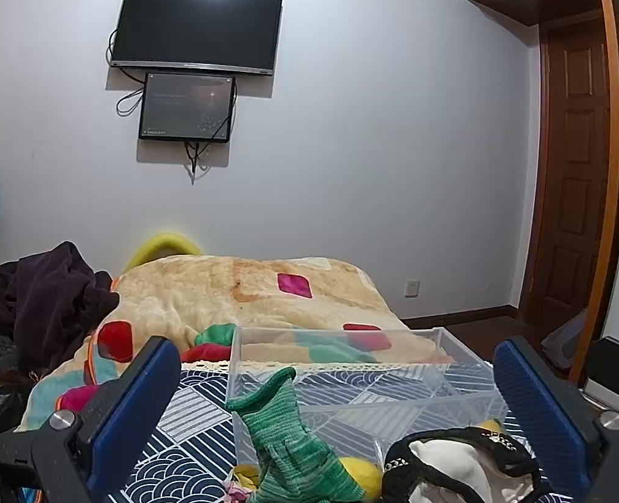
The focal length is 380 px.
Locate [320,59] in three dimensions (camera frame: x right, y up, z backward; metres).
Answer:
(0.042, 0.898, -1.611)

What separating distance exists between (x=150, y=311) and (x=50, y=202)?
3.581 feet

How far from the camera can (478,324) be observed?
2.193 m

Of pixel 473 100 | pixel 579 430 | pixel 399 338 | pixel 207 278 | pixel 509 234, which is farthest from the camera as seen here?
pixel 509 234

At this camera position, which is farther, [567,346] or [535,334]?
[535,334]

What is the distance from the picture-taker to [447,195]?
1.975 m

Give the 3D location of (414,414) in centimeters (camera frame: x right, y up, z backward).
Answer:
(8.5, -13.6, -28.4)

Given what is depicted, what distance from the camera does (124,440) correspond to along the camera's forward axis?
0.254 ft

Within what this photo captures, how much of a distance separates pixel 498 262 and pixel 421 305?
627 mm

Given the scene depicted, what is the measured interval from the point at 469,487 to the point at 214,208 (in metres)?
1.549

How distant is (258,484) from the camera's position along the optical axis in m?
0.244

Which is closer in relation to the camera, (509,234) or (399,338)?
(399,338)

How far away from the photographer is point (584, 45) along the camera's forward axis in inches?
60.71

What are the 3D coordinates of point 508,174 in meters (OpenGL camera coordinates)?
(1.239, 0.473, -2.091)

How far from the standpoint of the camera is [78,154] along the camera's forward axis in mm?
1387

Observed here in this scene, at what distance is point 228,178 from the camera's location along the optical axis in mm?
1615

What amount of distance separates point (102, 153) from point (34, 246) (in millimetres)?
541

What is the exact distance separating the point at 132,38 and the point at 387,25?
1.245 metres

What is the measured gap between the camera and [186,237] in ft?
5.304

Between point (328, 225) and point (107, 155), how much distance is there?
1080 millimetres

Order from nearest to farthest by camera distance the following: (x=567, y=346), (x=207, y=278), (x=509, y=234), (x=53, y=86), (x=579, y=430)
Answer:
(x=579, y=430) < (x=207, y=278) < (x=53, y=86) < (x=567, y=346) < (x=509, y=234)

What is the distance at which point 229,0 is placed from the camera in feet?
4.474

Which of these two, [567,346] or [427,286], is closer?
[567,346]
